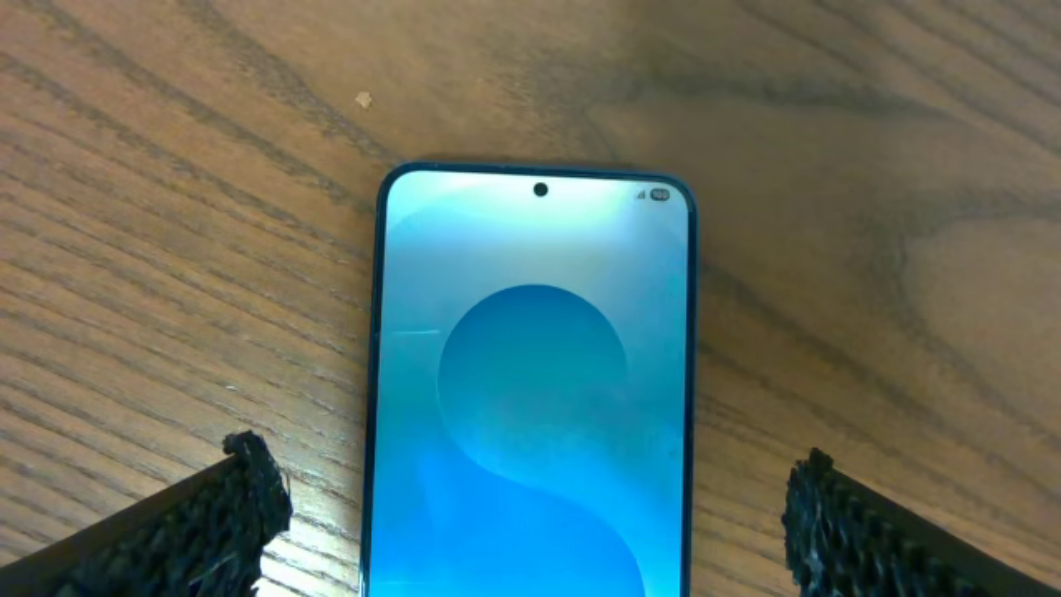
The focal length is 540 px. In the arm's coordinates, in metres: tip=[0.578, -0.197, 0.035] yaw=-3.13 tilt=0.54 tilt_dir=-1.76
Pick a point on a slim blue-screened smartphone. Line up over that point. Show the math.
Slim blue-screened smartphone: at (528, 446)
Going straight down, the gripper lands at: (514, 453)
Offset right in the picture: about 0.003 m
Offset up in the picture: about 0.001 m
Picture right, in the arm's axes = (cos(yaw), sin(yaw)) = (cos(-3.13), sin(-3.13)) = (-1.000, -0.012)
Picture up, in the arm's axes = (-sin(yaw), cos(yaw)) = (0.012, -1.000)
Move = offset right * picture right + offset up * picture up = 0.003 * (-1.000, -0.012) + 0.001 * (0.012, -1.000) = (-0.003, -0.001) m
New position = tip + move = (0.578, -0.197) + (-0.003, -0.001) = (0.575, -0.198) m
Length of the move = sqrt((-0.003)^2 + (-0.001)^2) = 0.003 m
Lined up before moving (within 0.02 m)? 0.003 < 0.02, so yes
